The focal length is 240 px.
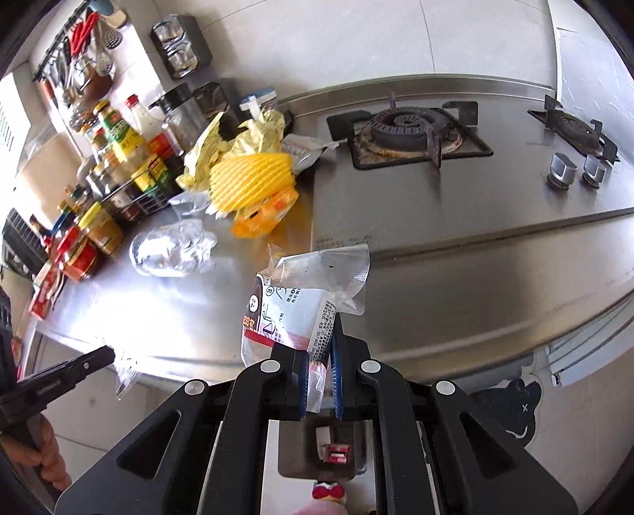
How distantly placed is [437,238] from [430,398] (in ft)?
0.501

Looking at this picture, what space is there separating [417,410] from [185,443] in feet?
0.223

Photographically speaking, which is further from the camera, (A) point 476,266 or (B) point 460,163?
(B) point 460,163

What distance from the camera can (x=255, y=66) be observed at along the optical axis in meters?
0.434

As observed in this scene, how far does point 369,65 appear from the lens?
1.417ft

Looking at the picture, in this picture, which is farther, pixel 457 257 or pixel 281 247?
pixel 281 247

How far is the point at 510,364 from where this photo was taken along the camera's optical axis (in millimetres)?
115

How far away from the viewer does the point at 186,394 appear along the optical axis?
0.193 feet

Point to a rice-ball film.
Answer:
(300, 300)

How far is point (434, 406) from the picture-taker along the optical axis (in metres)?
0.056

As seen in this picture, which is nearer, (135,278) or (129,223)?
(135,278)

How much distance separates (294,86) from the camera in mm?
484

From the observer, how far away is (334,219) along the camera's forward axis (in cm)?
23.0

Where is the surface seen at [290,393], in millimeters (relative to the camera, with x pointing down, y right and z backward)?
(43, -8, -69)

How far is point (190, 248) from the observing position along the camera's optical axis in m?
0.251

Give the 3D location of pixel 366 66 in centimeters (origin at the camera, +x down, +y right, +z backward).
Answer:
(-46.0, 11.9, -43.5)

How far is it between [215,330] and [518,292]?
260 mm

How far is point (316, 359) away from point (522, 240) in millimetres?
210
